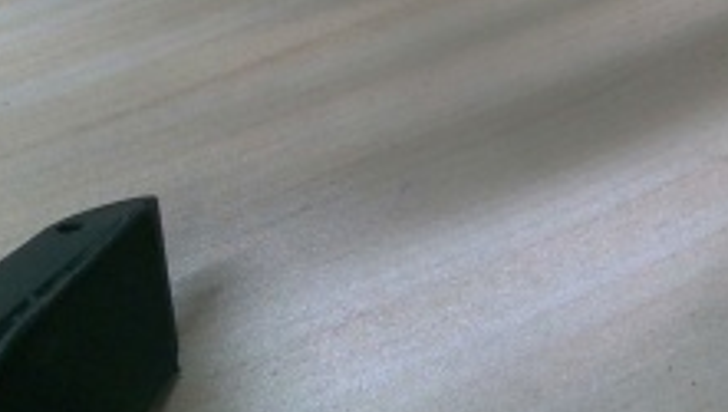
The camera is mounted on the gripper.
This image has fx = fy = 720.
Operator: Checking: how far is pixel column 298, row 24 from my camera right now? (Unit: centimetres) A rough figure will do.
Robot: approximately 16 cm
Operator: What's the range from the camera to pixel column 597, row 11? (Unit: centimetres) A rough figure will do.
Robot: approximately 15 cm
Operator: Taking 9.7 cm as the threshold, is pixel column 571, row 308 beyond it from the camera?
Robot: yes
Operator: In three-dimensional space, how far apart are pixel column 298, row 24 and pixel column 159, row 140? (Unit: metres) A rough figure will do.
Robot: approximately 0.04 m
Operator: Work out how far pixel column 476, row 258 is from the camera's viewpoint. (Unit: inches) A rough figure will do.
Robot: approximately 5 in
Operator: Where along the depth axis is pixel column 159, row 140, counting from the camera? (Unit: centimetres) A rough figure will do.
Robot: approximately 15 cm
